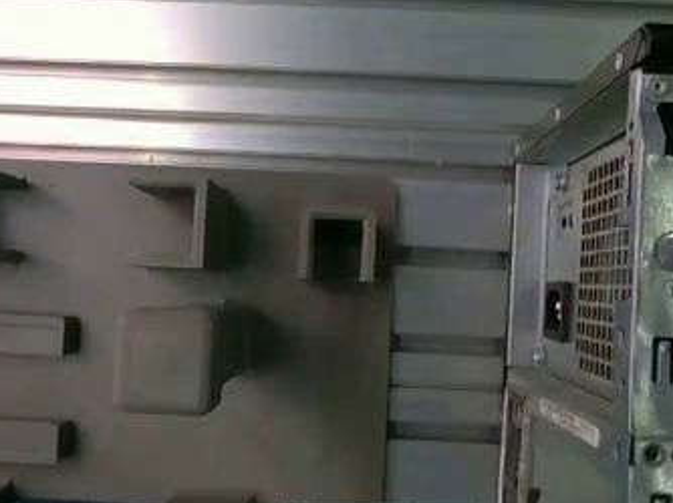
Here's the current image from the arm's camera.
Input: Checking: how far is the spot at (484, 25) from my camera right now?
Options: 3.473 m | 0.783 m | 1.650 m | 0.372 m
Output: 0.372 m
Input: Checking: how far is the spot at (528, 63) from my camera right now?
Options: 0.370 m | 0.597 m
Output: 0.370 m
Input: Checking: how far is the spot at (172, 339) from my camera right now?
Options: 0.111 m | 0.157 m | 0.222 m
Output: 0.222 m
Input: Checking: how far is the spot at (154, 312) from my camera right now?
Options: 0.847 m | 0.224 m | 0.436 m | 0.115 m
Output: 0.224 m
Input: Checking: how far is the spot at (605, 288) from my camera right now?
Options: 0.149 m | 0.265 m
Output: 0.265 m
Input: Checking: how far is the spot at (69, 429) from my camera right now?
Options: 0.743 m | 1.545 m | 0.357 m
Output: 0.357 m
